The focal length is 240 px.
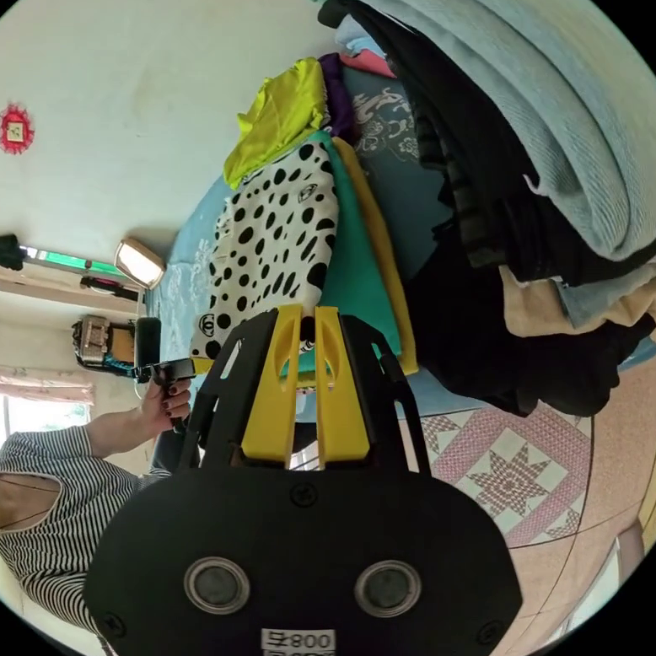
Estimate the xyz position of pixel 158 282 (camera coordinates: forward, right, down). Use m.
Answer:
(1.456, -1.262, -0.324)

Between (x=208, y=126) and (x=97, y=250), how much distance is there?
1.35 m

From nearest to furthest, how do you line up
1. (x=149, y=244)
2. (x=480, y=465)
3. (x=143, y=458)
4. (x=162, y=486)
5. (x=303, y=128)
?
1. (x=162, y=486)
2. (x=303, y=128)
3. (x=480, y=465)
4. (x=149, y=244)
5. (x=143, y=458)

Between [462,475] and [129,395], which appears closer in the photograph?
[462,475]

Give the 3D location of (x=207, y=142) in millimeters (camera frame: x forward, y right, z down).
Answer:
(759, -524, -823)

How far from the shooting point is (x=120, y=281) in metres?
1.47

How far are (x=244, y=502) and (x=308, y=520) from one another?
0.59 inches

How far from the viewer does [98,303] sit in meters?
1.93

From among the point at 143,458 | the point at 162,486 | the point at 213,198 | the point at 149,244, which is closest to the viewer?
the point at 162,486

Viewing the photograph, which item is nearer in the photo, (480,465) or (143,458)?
(480,465)

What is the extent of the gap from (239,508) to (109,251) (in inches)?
81.91

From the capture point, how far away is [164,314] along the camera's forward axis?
126.8 cm

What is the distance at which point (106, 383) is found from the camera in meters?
2.57

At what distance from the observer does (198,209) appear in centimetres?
104.8

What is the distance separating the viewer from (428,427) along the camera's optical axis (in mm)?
850

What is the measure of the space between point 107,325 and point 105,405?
138.5 cm

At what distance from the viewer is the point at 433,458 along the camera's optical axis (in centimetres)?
81.5

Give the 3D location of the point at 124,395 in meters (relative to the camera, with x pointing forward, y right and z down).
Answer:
(2.783, -3.171, 1.123)

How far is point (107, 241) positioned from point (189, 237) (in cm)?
78.2

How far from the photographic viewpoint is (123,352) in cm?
241.3

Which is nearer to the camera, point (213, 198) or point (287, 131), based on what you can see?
point (287, 131)

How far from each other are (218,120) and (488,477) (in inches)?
69.63

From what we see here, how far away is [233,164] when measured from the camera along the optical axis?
516 millimetres
